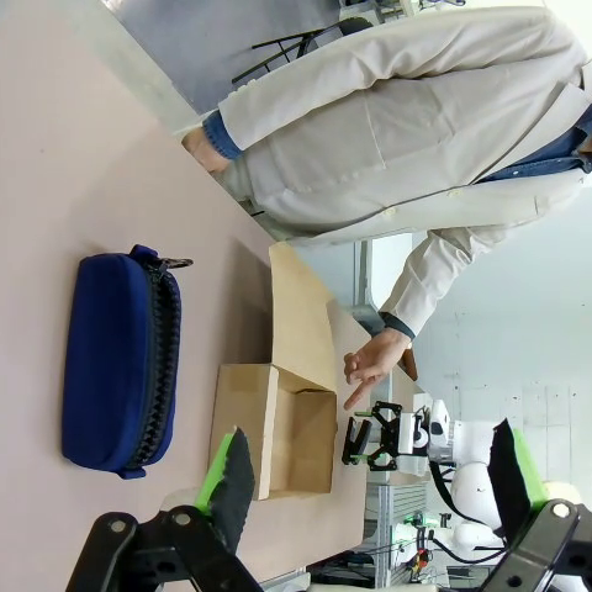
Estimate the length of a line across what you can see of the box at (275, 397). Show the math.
Actual size: about 41.1 cm
Opposite edges: (268, 497), (288, 246)
Size in the image = sqrt((288 - 268)^2 + (497 - 246)^2) = 252 px
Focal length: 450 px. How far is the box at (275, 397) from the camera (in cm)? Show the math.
Distance from the camera = focal length * actual size / size in the image = 450 * 41.1 / 252 = 73.4 cm
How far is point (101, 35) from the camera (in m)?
1.24
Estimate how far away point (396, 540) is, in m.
1.84
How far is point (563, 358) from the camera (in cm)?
310.4
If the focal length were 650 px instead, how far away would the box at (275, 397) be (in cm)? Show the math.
Distance from the camera = focal length * actual size / size in the image = 650 * 41.1 / 252 = 106.0 cm
